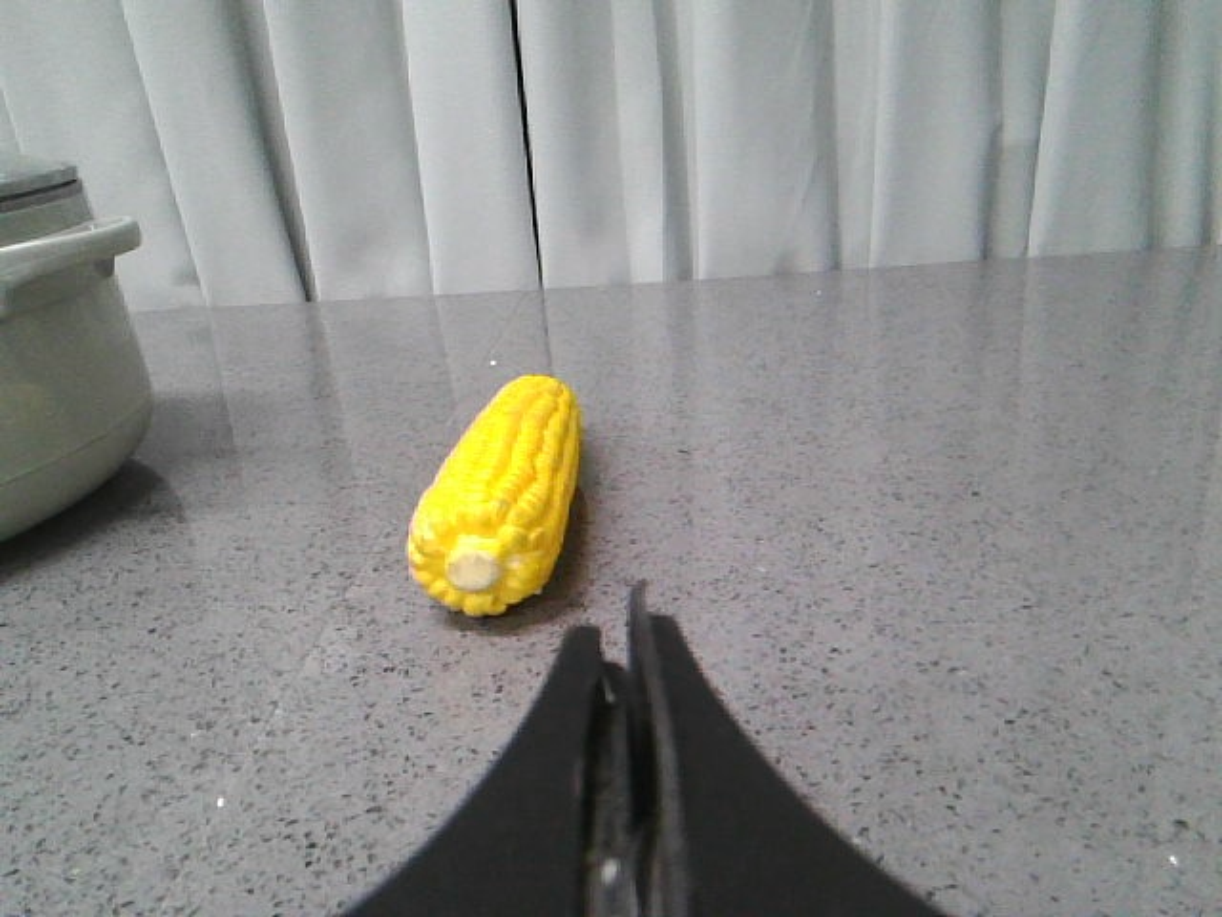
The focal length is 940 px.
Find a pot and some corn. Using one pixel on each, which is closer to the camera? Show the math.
Pot: at (73, 377), depth ≈ 38.6 cm
Corn: at (485, 533), depth ≈ 29.7 cm
Compare the depths: 29.7 < 38.6
Closer: corn
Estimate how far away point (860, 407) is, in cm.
47.1
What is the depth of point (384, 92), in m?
0.73
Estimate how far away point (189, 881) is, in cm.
22.2
